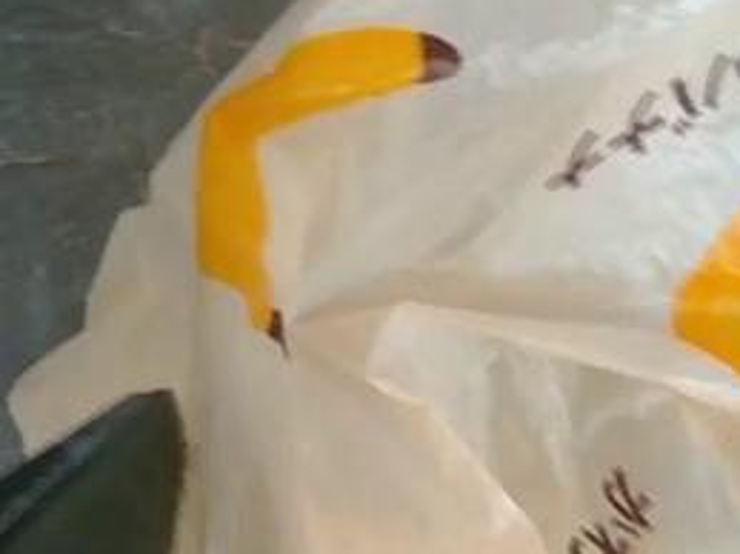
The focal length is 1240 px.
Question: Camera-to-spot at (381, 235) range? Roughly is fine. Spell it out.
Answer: six inches

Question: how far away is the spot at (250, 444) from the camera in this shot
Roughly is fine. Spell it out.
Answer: six inches

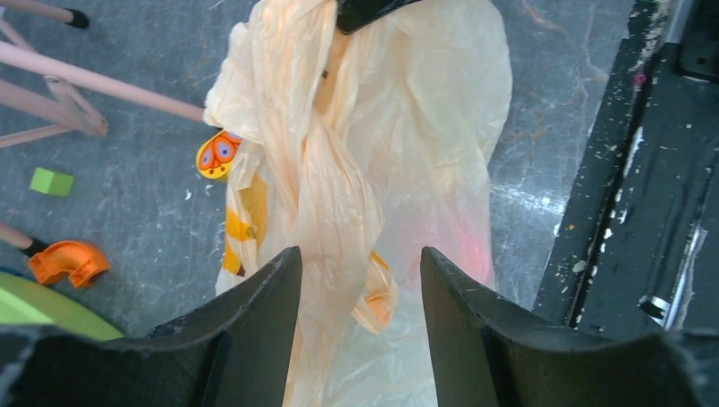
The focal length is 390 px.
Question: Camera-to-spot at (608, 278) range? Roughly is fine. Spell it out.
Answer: twelve inches

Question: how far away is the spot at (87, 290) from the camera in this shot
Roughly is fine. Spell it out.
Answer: sixteen inches

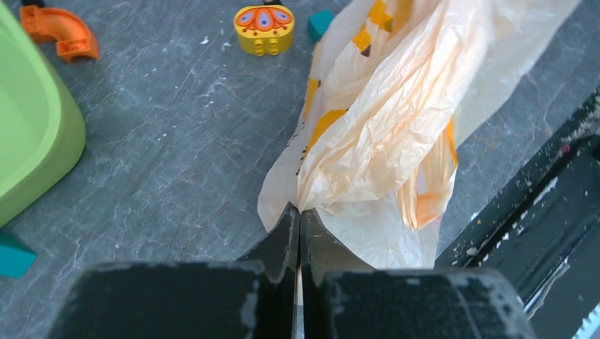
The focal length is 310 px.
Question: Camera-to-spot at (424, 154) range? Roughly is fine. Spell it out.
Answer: five inches

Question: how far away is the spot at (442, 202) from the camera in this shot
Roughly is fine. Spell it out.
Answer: six inches

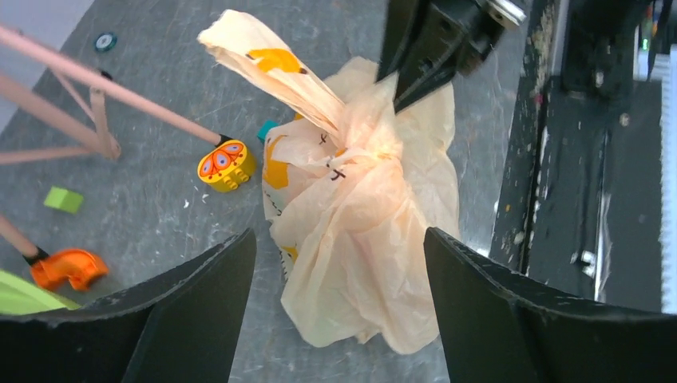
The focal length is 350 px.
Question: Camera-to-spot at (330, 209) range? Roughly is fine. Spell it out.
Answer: eight inches

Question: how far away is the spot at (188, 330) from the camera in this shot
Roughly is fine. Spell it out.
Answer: three inches

